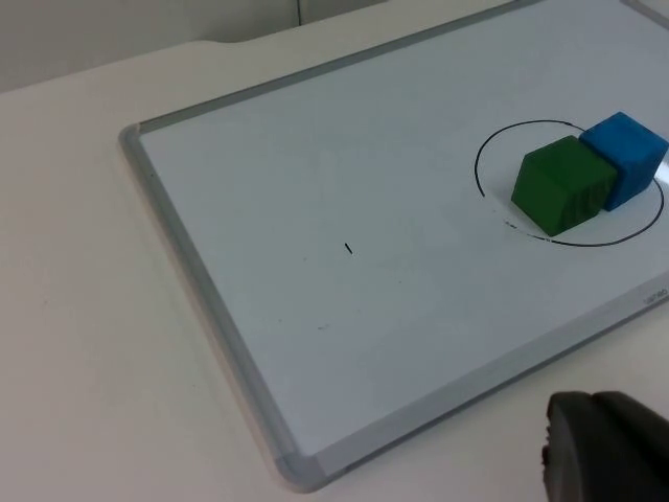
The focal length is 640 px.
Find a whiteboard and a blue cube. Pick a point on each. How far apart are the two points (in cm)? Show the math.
Whiteboard: at (377, 287), depth ≈ 48.2 cm
Blue cube: at (632, 149), depth ≈ 49.6 cm
Gap across the image ≈ 22.2 cm
Depth gap = 49.6 - 48.2 = 1.4 cm
Total distance = √(gap across the image² + depth gap²) = √(22.2² + 1.4²) = 22.2 cm
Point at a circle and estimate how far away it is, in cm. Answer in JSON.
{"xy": [500, 156], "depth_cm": 57.3}
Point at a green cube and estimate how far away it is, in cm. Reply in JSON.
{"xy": [566, 182], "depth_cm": 47.7}
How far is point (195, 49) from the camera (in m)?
0.712
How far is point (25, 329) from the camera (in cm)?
47.1
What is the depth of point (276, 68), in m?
0.684
